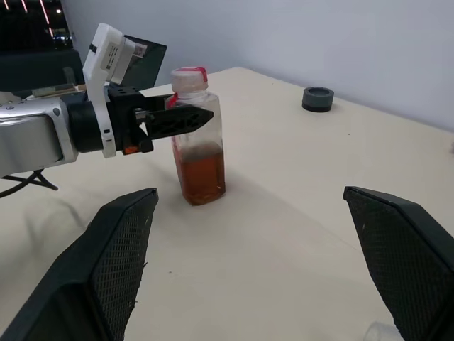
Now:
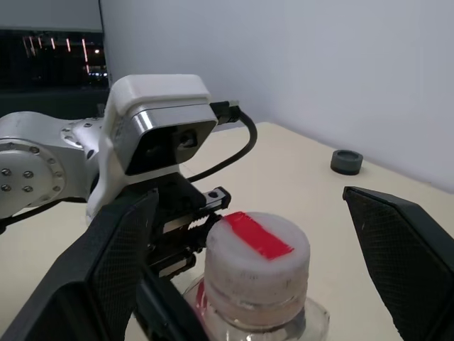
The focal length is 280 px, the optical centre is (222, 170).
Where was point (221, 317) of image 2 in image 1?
moved
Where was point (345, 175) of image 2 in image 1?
[317, 113]
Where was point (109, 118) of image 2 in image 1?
moved
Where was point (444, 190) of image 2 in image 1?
[412, 119]
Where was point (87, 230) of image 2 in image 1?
on the gripper
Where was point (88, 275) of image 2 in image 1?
on the gripper
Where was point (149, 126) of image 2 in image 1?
moved
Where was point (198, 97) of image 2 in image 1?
moved
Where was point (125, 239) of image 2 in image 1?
on the gripper
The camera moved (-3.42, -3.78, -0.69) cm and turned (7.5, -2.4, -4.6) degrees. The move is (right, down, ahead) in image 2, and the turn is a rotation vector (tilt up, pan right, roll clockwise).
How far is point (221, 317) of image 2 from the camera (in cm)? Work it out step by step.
Match in image 1: it moved, so can't triangulate
Estimated depth ≈ 10.3 cm
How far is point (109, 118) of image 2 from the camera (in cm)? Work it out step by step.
Match in image 1: it moved, so can't triangulate
Estimated depth ≈ 12.2 cm
